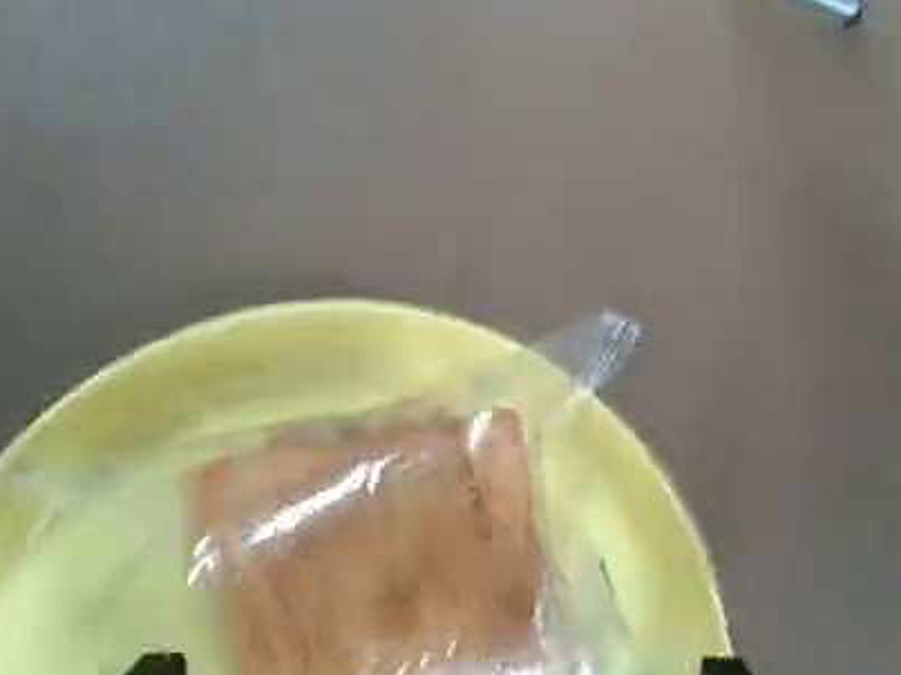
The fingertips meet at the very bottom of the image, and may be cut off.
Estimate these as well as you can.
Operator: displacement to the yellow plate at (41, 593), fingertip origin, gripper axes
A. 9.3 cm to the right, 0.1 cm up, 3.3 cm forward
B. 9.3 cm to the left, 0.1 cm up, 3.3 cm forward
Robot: B
